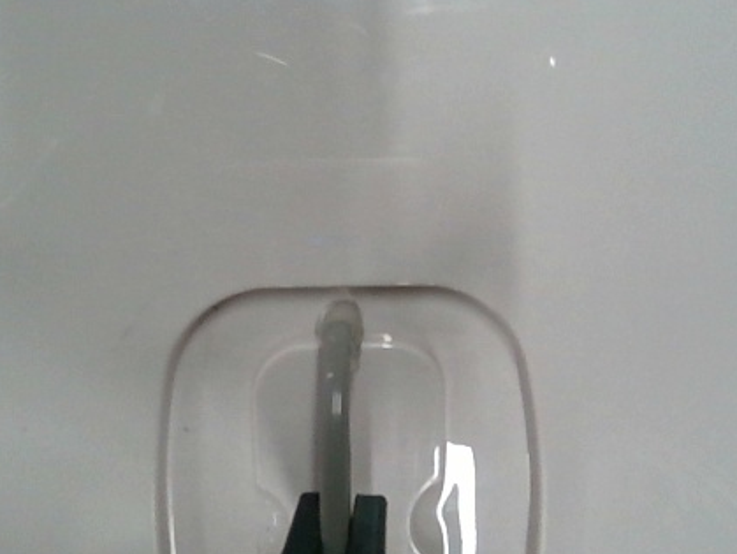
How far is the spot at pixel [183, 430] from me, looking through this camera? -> I'd say 16.9 centimeters.
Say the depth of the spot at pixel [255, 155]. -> Its depth is about 16.0 centimeters.
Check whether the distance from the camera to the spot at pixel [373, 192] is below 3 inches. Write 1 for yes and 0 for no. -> 0
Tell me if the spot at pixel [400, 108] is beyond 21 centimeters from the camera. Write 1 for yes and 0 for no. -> 0
